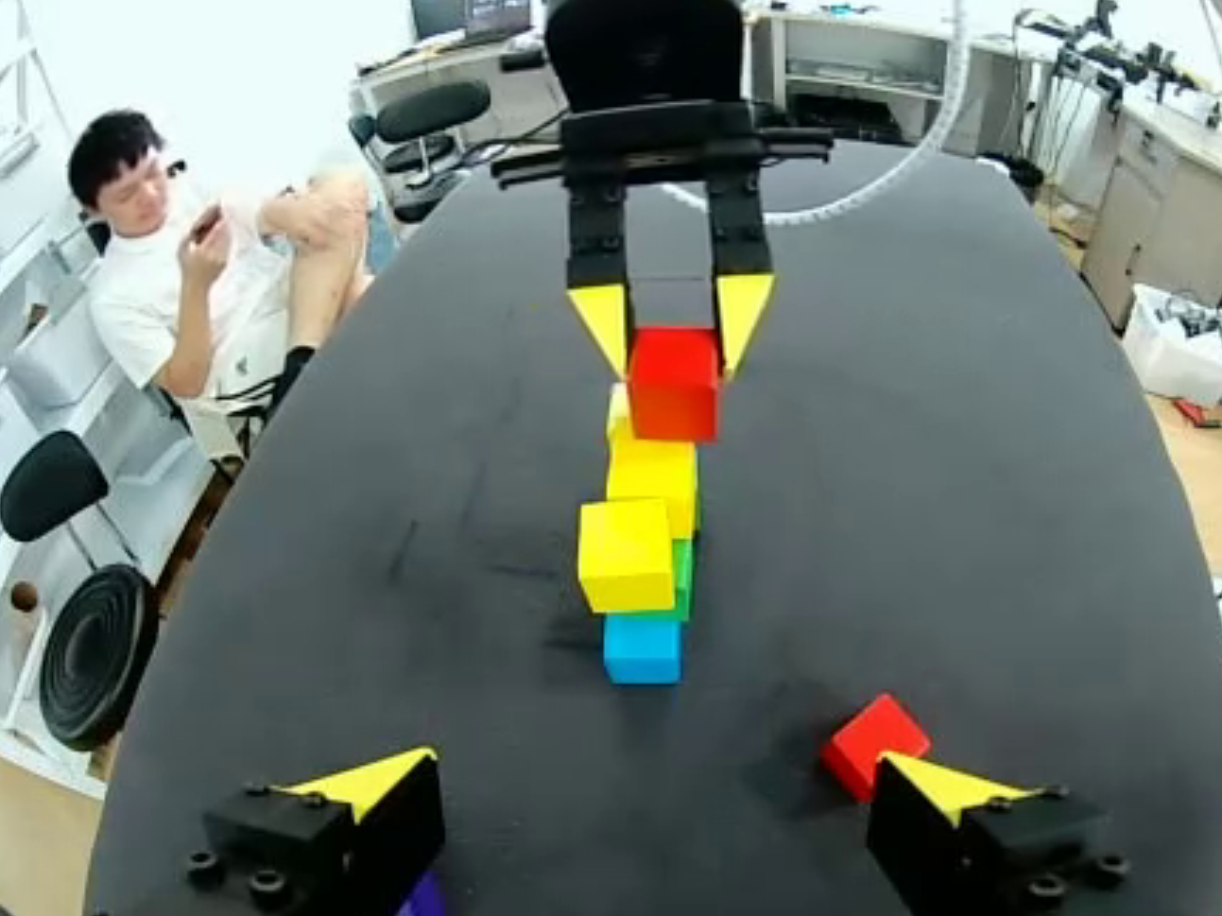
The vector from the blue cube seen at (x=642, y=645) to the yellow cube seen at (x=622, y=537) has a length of 5.9 cm.
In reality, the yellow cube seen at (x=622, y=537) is 3.1 cm wide.
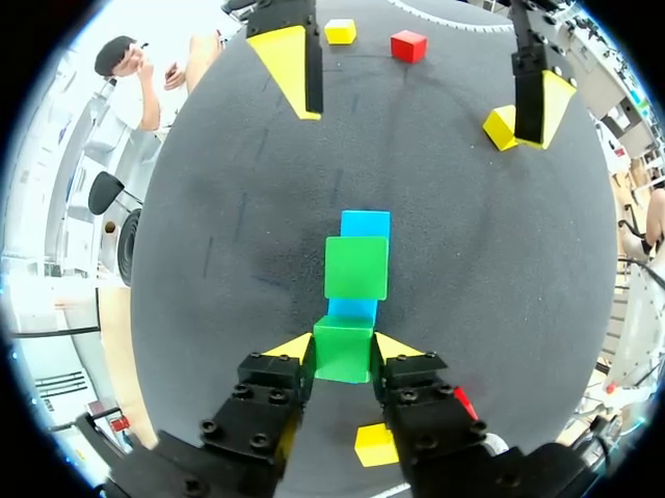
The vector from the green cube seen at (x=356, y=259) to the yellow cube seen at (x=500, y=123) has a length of 17.4 cm.
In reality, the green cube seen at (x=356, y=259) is 3.0 cm wide.
